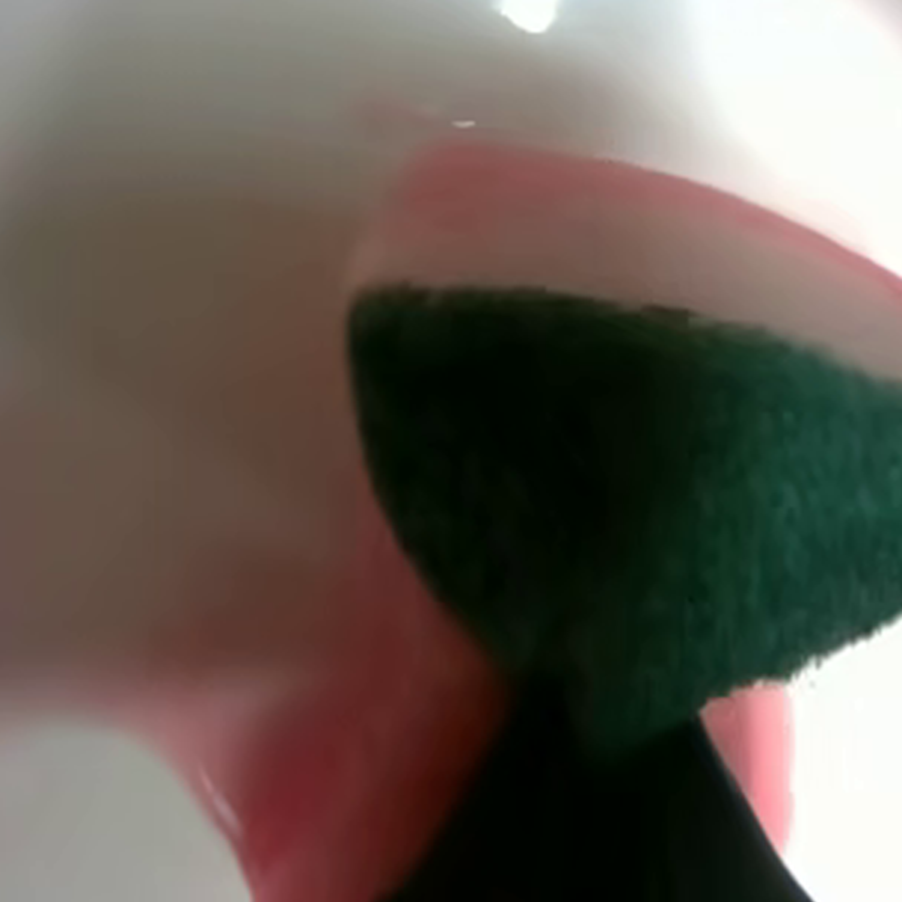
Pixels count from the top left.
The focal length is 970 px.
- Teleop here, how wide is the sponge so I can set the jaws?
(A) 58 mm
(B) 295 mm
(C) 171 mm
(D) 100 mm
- A
